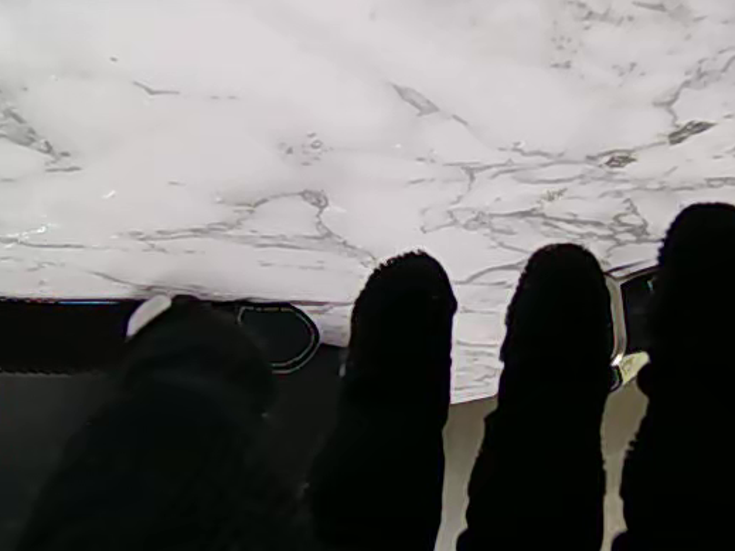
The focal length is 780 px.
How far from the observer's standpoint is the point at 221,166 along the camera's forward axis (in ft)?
0.805

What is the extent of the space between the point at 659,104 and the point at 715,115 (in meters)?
0.019

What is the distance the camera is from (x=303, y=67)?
19.2 cm

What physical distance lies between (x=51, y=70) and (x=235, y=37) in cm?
4.7

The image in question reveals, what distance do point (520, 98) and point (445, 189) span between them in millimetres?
58

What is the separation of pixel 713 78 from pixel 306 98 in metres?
0.105

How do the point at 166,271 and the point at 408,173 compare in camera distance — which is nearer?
the point at 408,173

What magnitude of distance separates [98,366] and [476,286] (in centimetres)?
17.5

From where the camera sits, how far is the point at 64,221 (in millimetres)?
287

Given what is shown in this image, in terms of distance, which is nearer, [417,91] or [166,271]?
[417,91]

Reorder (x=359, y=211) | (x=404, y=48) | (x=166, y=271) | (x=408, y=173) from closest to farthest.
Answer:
(x=404, y=48), (x=408, y=173), (x=359, y=211), (x=166, y=271)

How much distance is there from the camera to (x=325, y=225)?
0.948ft

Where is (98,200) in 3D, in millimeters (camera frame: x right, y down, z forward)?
(-85, -24, 270)

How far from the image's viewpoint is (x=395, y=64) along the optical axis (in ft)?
0.623

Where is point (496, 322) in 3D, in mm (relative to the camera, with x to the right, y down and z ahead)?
(71, 26, 417)

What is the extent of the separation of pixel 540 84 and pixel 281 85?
6.5 cm

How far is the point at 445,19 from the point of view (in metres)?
0.172

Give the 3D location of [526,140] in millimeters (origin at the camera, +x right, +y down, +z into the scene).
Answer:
(47, -40, 224)

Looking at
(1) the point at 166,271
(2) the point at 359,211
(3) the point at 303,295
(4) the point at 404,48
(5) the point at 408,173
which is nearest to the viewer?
(4) the point at 404,48

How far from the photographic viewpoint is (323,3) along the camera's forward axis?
0.555 feet

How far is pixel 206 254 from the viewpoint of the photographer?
31.7cm

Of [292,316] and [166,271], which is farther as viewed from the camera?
[292,316]

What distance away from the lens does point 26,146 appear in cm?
23.4
